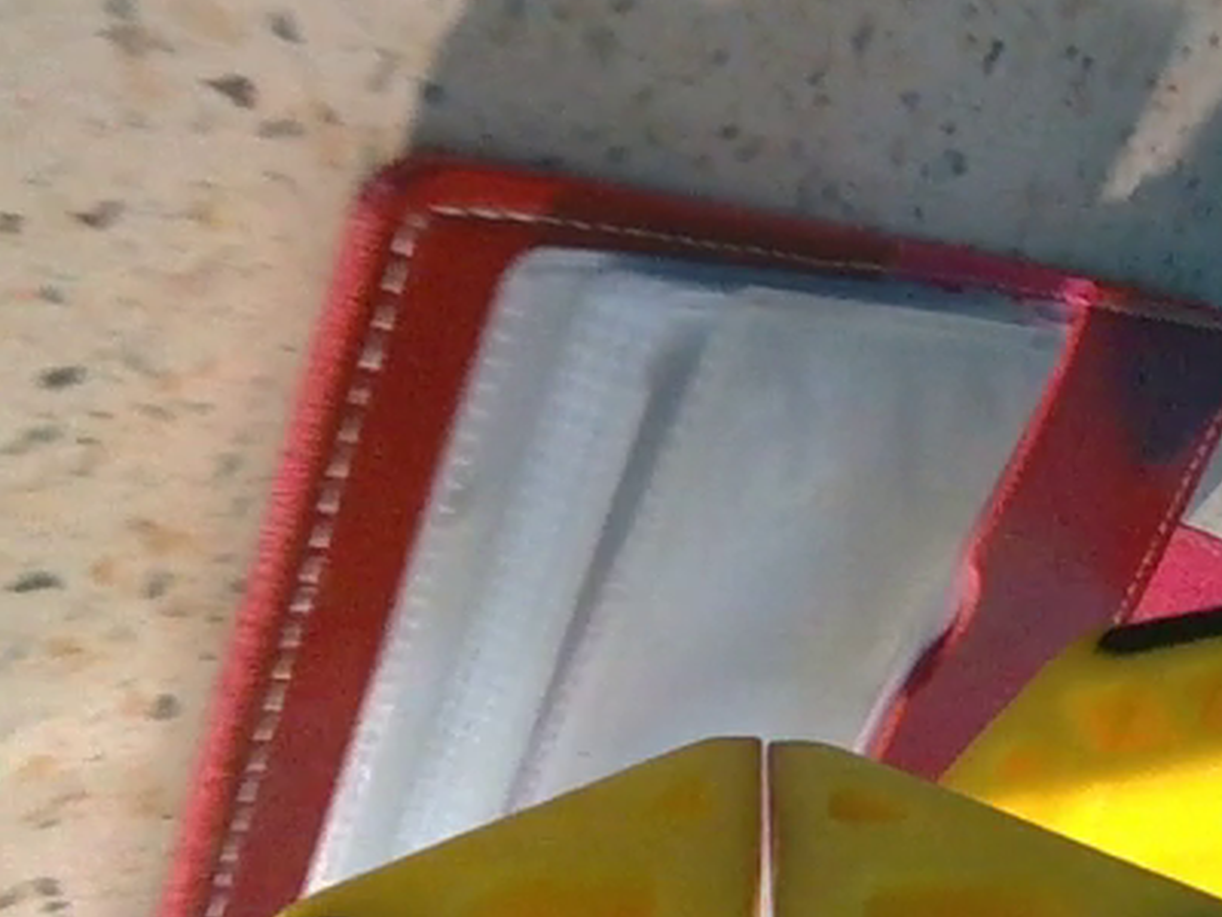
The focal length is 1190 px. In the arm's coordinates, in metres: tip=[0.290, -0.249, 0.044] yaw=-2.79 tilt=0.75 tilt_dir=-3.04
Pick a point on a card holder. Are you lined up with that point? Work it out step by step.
Card holder: at (691, 518)
Going straight down, the gripper lands at: (602, 641)
Offset right in the picture ≈ 0.011 m
Offset up in the picture ≈ 0.009 m
Picture right, in the arm's axes = (cos(yaw), sin(yaw)) = (cos(-2.79), sin(-2.79)) = (-0.939, -0.344)
Picture up, in the arm's axes = (-sin(yaw), cos(yaw)) = (0.344, -0.939)
Move = offset right × picture right + offset up × picture up = 0.011 × (-0.939, -0.344) + 0.009 × (0.344, -0.939) = (-0.007, -0.012) m
New position = tip + move = (0.290, -0.249) + (-0.007, -0.012) = (0.283, -0.261) m
Distance to move = √((-0.007)² + (-0.012)²) = 0.014 m
Lined up (within 0.02 m)? 0.014 < 0.02, so yes
